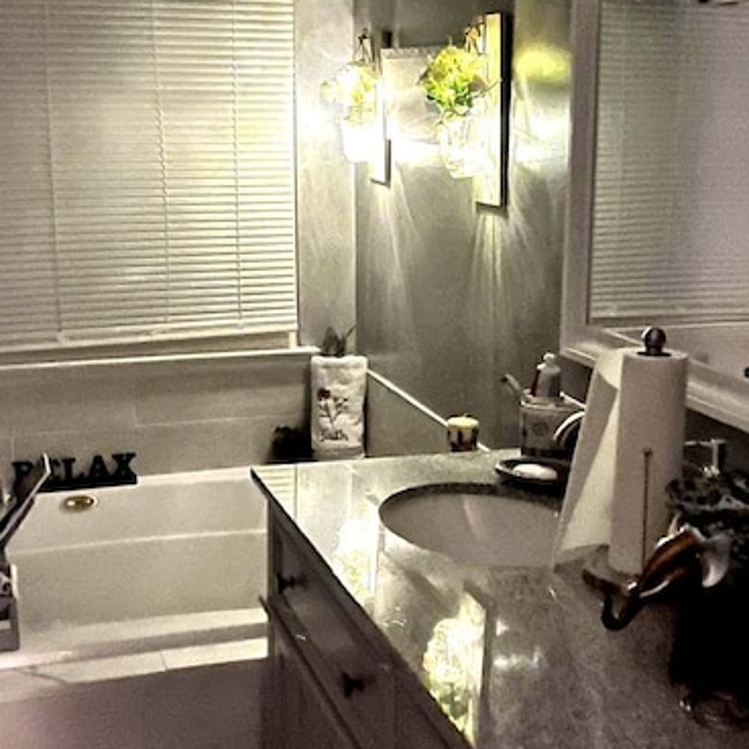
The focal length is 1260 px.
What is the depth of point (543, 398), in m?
2.088
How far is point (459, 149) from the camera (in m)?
2.592
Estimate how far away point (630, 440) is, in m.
1.574
